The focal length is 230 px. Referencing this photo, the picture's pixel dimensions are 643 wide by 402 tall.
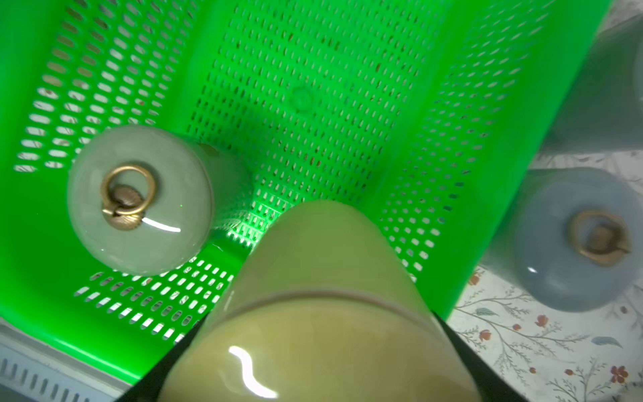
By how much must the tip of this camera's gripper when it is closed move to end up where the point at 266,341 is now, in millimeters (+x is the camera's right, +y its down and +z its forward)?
(-11, -23, -49)

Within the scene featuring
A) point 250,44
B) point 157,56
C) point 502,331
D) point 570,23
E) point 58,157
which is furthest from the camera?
point 502,331

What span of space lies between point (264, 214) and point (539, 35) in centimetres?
22.0

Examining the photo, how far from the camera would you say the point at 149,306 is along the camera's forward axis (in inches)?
5.81

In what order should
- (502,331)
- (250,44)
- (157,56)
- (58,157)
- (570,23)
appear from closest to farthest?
(570,23), (58,157), (157,56), (250,44), (502,331)

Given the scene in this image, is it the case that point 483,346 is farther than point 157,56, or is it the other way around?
point 483,346

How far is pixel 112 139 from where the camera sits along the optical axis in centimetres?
12.0

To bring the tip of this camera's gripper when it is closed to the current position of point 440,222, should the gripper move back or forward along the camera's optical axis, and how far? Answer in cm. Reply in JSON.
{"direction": "forward", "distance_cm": 4.6}

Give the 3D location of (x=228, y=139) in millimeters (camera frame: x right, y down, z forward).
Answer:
(-84, -50, 208)

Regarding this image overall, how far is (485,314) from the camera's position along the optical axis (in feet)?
0.742

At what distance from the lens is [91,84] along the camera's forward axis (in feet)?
0.476

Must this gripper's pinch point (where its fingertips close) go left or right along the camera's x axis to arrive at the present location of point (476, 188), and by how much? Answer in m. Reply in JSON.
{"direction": "right", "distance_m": 0.089}

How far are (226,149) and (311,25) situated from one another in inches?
5.05

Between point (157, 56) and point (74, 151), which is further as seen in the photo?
point (157, 56)

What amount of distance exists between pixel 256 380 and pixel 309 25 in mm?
236

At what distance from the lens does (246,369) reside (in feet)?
0.149

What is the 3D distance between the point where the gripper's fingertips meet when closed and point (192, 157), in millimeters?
104

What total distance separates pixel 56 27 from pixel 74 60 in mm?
16

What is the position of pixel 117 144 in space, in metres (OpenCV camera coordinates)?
(-0.107, -0.026, 0.119)

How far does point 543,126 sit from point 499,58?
0.197ft

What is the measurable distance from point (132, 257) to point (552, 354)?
376 mm

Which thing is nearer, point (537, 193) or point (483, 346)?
point (537, 193)

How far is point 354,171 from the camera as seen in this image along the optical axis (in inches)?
8.43

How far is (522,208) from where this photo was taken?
0.131 meters

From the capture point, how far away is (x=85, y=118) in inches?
5.87

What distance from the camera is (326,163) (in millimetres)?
211

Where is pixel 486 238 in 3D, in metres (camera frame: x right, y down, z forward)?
(0.087, 0.020, 0.116)
